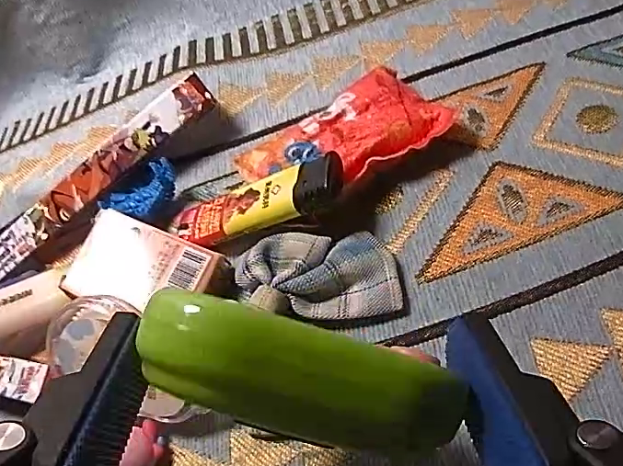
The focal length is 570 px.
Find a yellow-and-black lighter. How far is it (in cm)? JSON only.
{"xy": [265, 210], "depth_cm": 21.9}
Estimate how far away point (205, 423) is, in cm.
19.2
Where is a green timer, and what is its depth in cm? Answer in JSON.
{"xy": [302, 385], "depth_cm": 9.2}
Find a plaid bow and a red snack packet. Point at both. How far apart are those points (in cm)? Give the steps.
Plaid bow: at (325, 275), depth ≈ 20.1 cm
Red snack packet: at (371, 121), depth ≈ 23.3 cm
Offset in the image plane ≈ 6.1 cm
Depth offset = 23.3 - 20.1 = 3.2 cm
Total distance = √(offset in the image plane² + depth offset²) = √(6.1² + 3.2²) = 6.9 cm
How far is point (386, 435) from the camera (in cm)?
9.3
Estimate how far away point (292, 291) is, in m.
0.202
